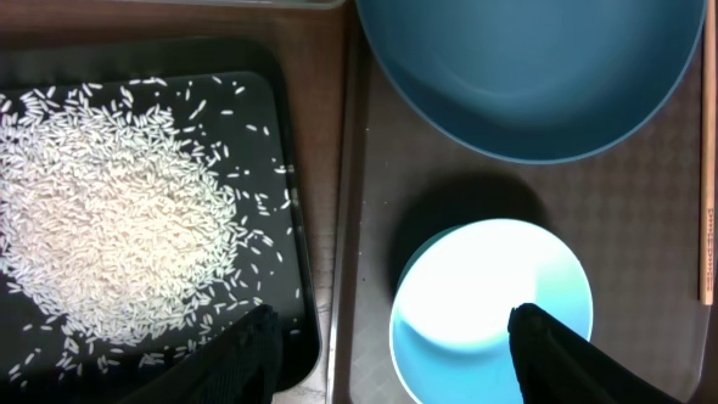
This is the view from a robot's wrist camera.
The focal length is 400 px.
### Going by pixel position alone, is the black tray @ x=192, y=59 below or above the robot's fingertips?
The black tray @ x=192, y=59 appears above the robot's fingertips in the shot.

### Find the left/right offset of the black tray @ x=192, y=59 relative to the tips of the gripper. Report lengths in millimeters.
113 mm left, more or less.

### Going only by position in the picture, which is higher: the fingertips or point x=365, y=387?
The fingertips are higher in the picture.

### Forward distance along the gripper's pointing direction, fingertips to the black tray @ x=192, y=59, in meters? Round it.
About 0.16 m, forward only.

